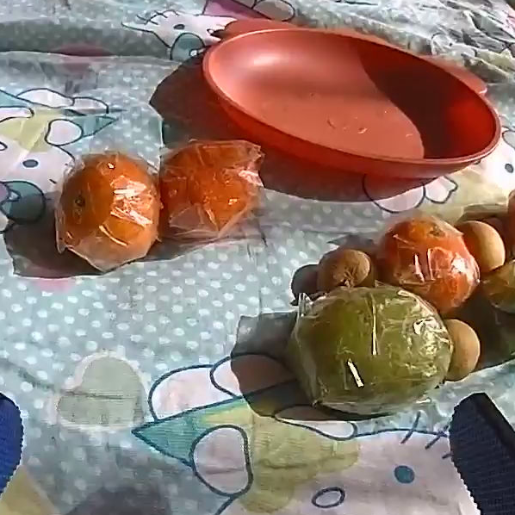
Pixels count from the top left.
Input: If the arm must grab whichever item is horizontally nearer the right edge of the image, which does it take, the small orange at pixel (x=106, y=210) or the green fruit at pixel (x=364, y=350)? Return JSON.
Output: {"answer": "the green fruit"}
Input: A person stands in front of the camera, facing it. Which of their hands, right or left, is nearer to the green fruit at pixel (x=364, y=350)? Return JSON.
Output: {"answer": "left"}
